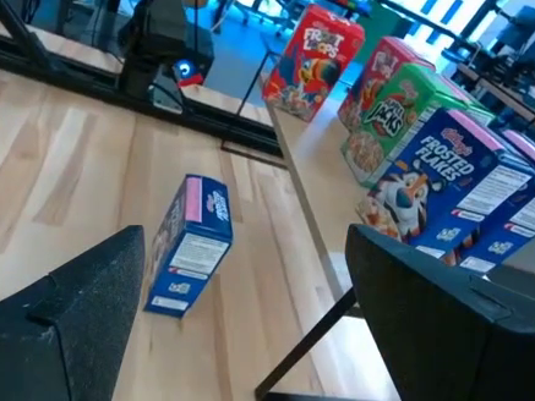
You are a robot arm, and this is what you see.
Operator: How far forward of the tool tip is the blue box seen at (190, 242), along the tool axis (centimetres)?
Robot: 18.7 cm
Operator: Which side of the fingers is the blue box seen at (190, 242) on, and how far over (centimetres)?
Robot: 3.2 cm to the left
